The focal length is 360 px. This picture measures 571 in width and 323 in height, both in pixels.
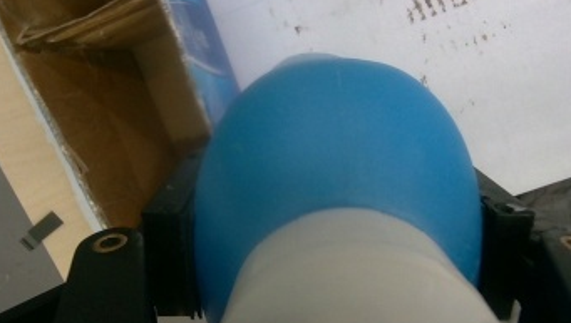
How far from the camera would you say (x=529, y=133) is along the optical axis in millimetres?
396

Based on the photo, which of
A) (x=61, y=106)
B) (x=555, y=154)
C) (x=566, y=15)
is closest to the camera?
(x=61, y=106)

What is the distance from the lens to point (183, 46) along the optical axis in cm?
21.7

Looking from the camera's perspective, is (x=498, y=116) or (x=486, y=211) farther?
(x=498, y=116)

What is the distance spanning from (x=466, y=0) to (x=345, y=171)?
37.9 cm

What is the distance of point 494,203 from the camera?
7.9cm

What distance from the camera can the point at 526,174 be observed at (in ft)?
1.342

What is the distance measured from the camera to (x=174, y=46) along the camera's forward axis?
370 millimetres

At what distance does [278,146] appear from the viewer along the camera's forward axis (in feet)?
0.234

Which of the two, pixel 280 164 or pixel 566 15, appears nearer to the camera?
pixel 280 164

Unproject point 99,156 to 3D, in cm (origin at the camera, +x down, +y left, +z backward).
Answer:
(-0.4, 13.7, -26.5)

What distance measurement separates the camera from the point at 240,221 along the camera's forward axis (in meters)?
0.071

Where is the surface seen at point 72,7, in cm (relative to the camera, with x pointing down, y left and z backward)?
(-12.8, 17.7, -29.3)

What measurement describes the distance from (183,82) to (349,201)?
13.67 inches

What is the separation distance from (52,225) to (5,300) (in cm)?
97.6

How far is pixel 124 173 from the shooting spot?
0.291m

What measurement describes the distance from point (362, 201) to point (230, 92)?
0.277 m

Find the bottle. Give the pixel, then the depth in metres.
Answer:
(339, 189), 0.068 metres
